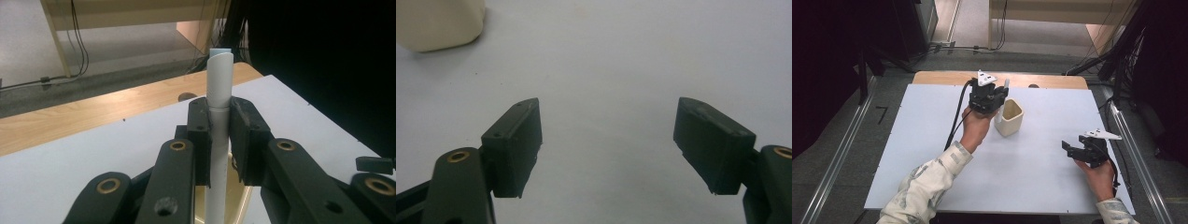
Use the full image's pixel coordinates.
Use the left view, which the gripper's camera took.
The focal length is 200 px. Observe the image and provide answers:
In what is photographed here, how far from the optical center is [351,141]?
41.4 cm

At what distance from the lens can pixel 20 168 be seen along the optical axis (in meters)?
0.275

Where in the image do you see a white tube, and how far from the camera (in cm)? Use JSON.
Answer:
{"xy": [218, 89], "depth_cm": 10.4}

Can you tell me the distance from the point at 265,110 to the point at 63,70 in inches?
63.61

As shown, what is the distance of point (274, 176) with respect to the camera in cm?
7.1

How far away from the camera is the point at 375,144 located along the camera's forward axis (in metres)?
0.855

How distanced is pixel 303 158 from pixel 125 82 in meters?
1.583

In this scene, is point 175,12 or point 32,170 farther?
point 175,12

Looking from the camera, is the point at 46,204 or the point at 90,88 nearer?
the point at 46,204

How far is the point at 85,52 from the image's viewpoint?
5.476ft

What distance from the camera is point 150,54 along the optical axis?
187.1 centimetres

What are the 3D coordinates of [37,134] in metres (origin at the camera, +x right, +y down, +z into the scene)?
(-0.270, 0.038, 0.337)

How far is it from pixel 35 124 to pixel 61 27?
1.172 m

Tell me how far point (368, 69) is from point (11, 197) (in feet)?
3.687

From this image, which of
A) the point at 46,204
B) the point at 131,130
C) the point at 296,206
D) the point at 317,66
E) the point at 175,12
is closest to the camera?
the point at 296,206

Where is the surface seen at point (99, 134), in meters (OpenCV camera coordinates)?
(-0.162, 0.037, 0.332)

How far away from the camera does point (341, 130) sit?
0.435 meters

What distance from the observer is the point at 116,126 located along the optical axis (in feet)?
1.145
